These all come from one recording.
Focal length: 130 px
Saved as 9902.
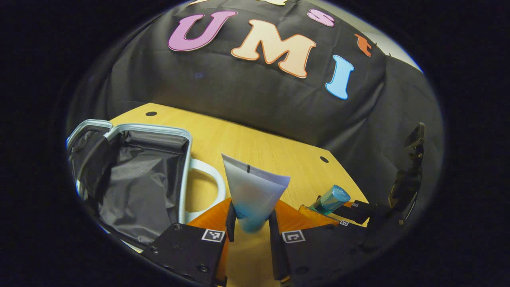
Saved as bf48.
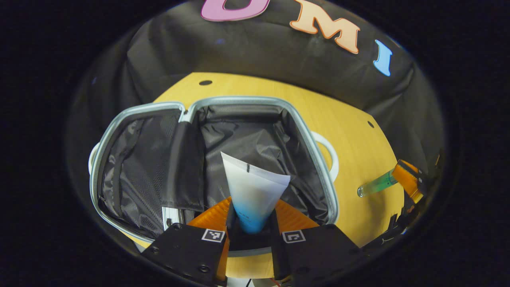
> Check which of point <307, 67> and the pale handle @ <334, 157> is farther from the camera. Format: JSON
{"result": "point <307, 67>"}
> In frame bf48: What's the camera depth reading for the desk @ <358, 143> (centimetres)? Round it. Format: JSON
{"result_cm": 35}
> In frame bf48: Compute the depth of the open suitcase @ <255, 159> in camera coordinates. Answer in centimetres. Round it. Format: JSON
{"result_cm": 25}
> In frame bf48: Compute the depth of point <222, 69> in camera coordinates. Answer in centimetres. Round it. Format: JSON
{"result_cm": 48}
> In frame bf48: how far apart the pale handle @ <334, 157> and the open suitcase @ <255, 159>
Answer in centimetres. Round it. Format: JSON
{"result_cm": 21}
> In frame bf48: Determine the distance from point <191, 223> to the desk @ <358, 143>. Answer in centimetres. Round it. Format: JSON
{"result_cm": 51}
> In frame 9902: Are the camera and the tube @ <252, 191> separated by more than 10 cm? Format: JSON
{"result": false}
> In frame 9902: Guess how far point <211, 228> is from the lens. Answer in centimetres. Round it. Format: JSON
{"result_cm": 7}
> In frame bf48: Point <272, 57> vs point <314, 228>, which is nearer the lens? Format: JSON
{"result": "point <314, 228>"}
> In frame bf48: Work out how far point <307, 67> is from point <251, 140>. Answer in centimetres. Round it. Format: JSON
{"result_cm": 46}
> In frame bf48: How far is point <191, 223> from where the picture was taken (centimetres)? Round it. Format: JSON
{"result_cm": 7}
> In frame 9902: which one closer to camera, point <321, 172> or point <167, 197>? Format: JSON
{"result": "point <167, 197>"}
